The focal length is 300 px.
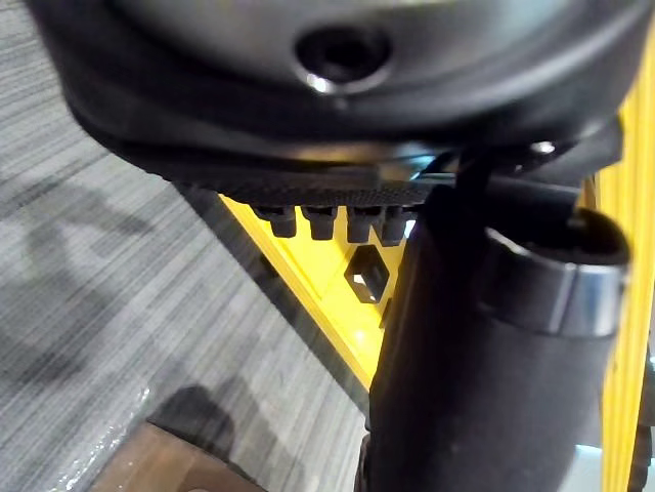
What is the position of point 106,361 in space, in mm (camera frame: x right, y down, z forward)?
(-402, 168, 519)

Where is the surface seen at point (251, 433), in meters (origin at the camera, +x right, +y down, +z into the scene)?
(-0.221, 0.412, 0.741)

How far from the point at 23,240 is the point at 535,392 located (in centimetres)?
64.9

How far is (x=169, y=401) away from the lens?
0.594 metres

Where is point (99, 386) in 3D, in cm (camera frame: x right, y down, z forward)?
(-40.7, 20.8, 50.8)

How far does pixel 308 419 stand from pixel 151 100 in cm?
99.1

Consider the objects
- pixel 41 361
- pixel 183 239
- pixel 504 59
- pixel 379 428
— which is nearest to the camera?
pixel 504 59

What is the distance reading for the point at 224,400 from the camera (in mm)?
691

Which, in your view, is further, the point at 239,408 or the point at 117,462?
the point at 239,408

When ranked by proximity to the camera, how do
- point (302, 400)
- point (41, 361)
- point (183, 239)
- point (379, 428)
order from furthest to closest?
point (302, 400)
point (183, 239)
point (41, 361)
point (379, 428)

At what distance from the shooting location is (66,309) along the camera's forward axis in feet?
1.579

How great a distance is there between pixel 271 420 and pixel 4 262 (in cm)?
62.8

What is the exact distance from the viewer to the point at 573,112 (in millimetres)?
43

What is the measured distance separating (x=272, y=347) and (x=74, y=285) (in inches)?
17.72

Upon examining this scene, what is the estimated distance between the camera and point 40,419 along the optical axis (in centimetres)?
44.5

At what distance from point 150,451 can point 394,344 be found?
64.8cm

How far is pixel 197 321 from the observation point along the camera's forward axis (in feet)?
2.132

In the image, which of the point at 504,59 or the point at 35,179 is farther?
the point at 35,179

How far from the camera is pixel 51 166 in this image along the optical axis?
480mm

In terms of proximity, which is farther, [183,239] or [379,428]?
[183,239]

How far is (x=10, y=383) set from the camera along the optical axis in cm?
42.3

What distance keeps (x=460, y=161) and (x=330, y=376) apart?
3.377 ft

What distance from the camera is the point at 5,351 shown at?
42.1 centimetres
